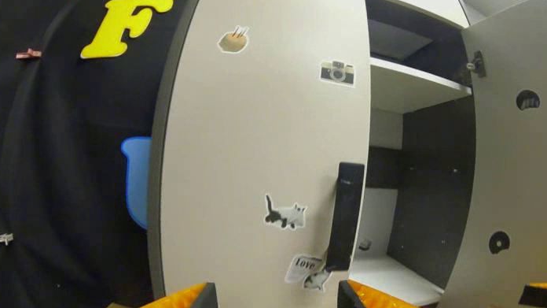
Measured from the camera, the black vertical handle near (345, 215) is twenty-six centimetres away.
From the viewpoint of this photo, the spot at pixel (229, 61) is thirty centimetres away.
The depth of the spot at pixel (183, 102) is twenty-nine centimetres.
